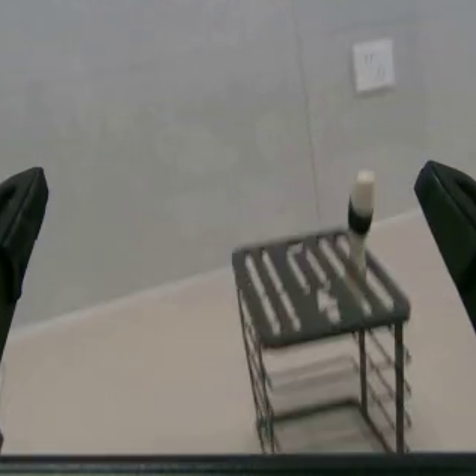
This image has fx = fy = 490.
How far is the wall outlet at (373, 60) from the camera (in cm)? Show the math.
True size ≈ 8.8 cm
Edges: (372, 43), (375, 90)
Size in the image = √((375 − 372)² + (90 − 43)²) = 47 px
Depth = focal length × true size ÷ size in the image = 490 × 8.8 ÷ 47 = 91.7 cm
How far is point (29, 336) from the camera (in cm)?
81.9
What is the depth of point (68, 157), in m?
0.811
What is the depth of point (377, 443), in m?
0.492
